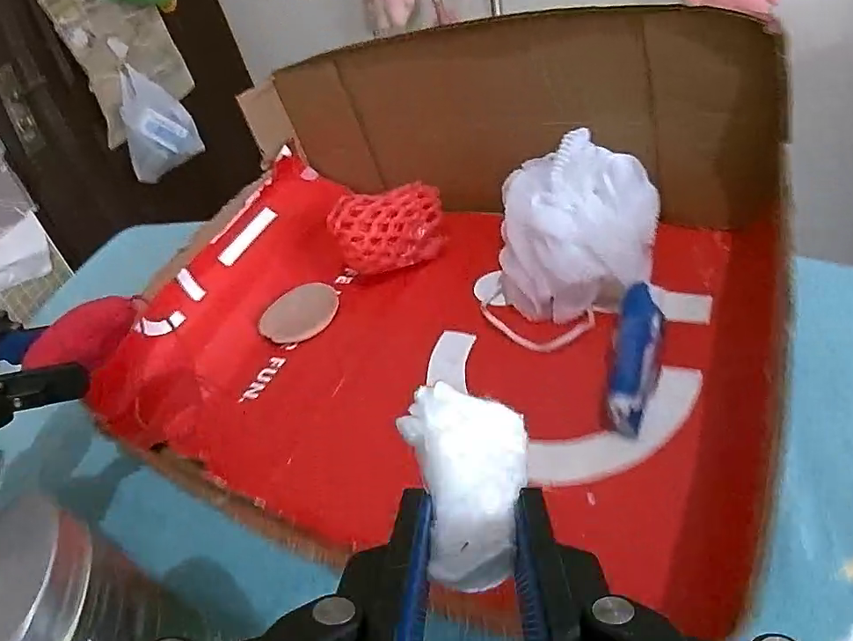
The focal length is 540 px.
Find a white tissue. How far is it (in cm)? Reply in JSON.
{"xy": [470, 443], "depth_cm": 12.3}
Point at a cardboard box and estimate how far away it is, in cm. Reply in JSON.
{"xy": [689, 89], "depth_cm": 24.6}
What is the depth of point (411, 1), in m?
1.039
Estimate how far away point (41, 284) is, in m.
0.994
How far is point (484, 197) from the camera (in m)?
0.369
